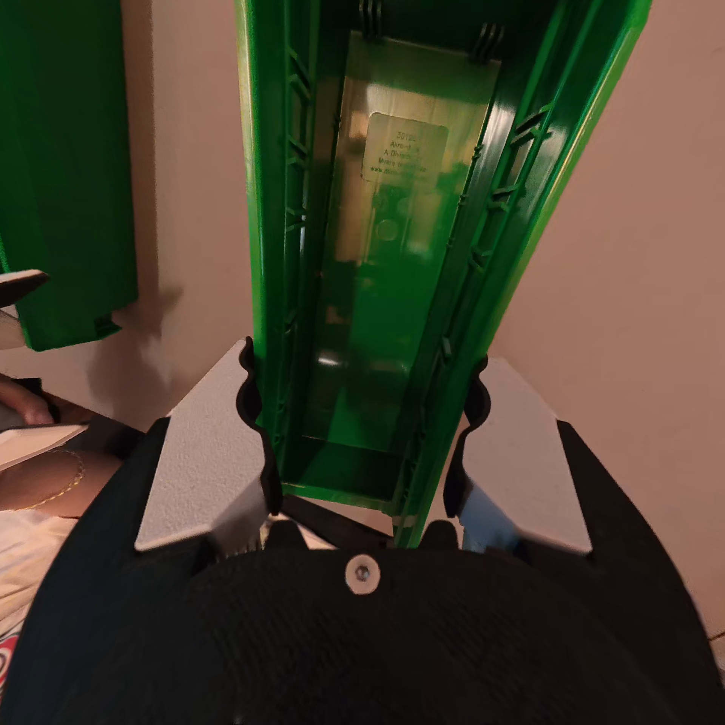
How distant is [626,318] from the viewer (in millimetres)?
221

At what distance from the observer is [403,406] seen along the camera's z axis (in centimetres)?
21.3

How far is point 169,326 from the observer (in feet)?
1.001

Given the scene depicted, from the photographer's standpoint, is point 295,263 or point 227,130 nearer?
point 295,263

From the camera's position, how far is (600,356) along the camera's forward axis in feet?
0.774

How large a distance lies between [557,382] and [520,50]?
21.6 centimetres

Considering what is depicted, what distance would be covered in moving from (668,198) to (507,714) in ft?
0.878

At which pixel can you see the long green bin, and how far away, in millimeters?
(392, 235), 172 millimeters

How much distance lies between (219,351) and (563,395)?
32.0 cm

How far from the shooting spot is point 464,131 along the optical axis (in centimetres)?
15.1

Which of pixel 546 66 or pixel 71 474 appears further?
pixel 71 474

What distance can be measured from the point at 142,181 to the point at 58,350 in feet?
0.793

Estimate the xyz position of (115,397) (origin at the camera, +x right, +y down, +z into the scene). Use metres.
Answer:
(-0.299, 0.043, 0.368)

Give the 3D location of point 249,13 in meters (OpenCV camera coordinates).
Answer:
(-0.030, -0.093, 0.081)

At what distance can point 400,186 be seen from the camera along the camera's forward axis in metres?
0.163

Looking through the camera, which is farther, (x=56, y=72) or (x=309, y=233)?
(x=56, y=72)

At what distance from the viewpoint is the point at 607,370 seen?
0.786 feet

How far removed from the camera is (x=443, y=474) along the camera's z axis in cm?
31.5
